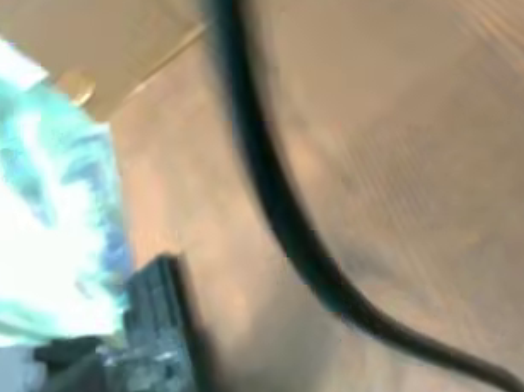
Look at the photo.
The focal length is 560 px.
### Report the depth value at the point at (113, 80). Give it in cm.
85.7 cm

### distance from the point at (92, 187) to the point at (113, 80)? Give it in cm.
20.7 cm

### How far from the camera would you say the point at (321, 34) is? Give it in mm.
658 mm

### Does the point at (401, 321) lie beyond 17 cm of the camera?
Yes

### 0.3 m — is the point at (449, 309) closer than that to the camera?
No

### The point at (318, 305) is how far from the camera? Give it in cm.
47.2 cm

